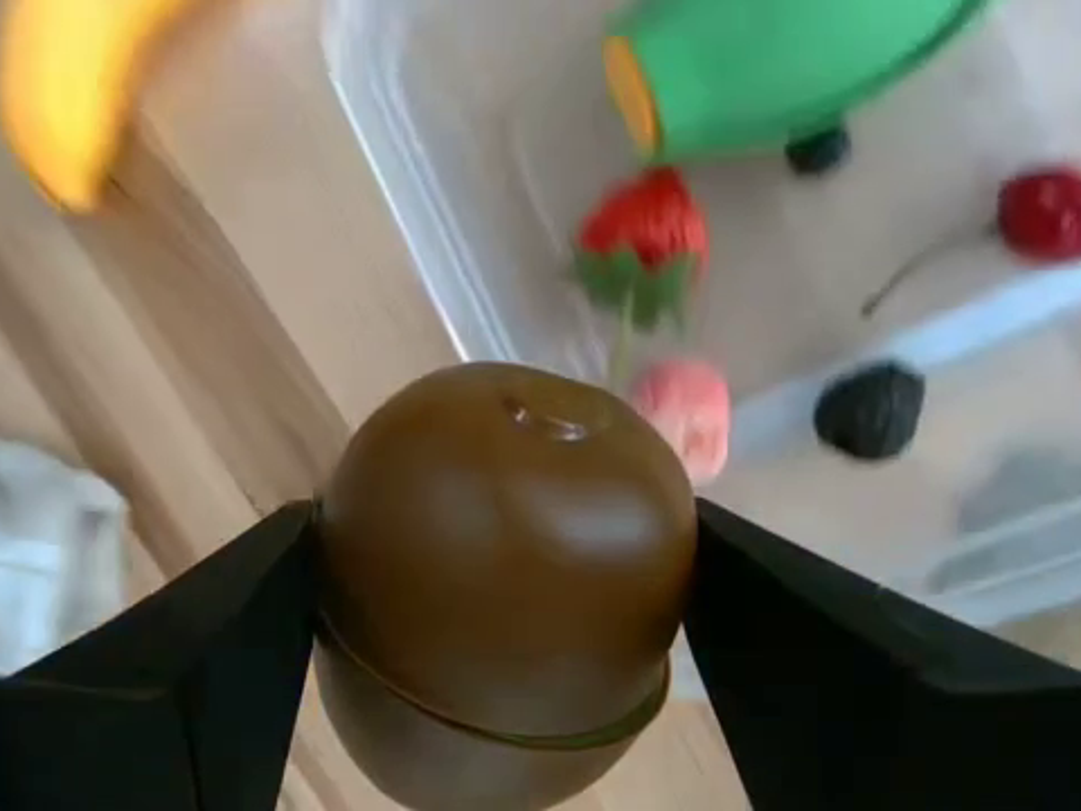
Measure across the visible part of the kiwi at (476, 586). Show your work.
Real size ≈ 4.4 cm
Endpoints: (325, 586), (688, 586)
Size in the image = 688 - 325 = 363 px
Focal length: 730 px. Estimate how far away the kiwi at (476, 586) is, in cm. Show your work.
Depth = focal length * real size / size in the image = 730 * 4.4 / 363 = 8.8 cm
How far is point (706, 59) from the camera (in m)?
0.15
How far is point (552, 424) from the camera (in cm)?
8.8
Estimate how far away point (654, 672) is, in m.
0.09
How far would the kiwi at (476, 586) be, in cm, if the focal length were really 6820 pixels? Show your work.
Depth = focal length * real size / size in the image = 6820 * 4.4 / 363 = 82.7 cm
